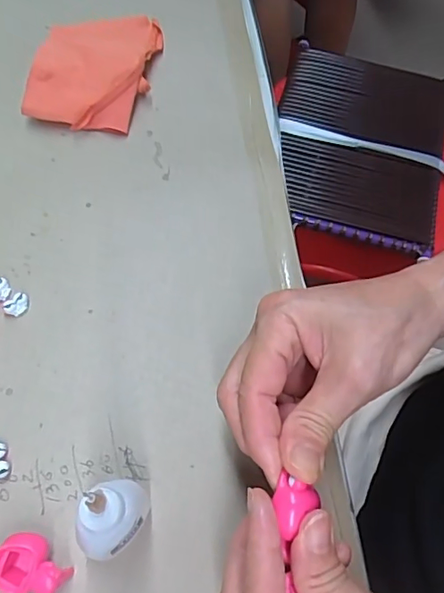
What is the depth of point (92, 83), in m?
0.370
